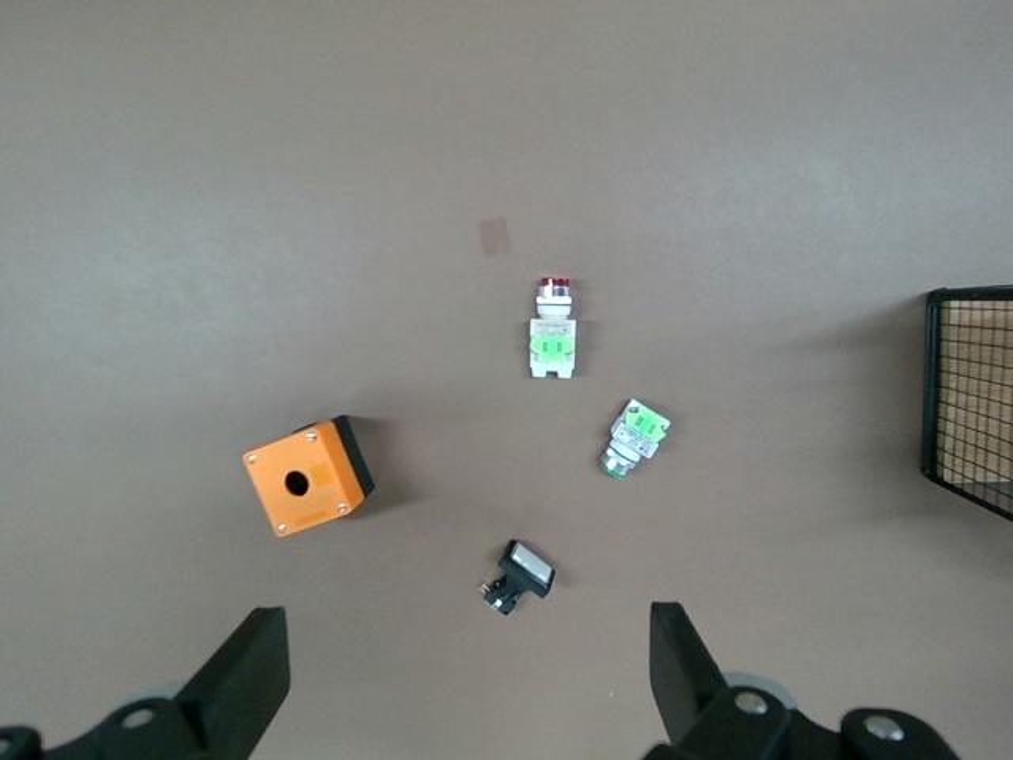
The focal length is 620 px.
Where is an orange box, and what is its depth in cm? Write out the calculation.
Position in the image: (311, 475)
Endpoints: (259, 497), (361, 457)
Apparent size = √((361 − 259)² + (497 − 457)²) = 110 px
True size ≈ 9.0 cm
Depth = focal length × true size ÷ apparent size = 620 × 9.0 ÷ 110 = 50.7 cm
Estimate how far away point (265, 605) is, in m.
0.60
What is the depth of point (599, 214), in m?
0.51
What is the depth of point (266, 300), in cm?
55.3
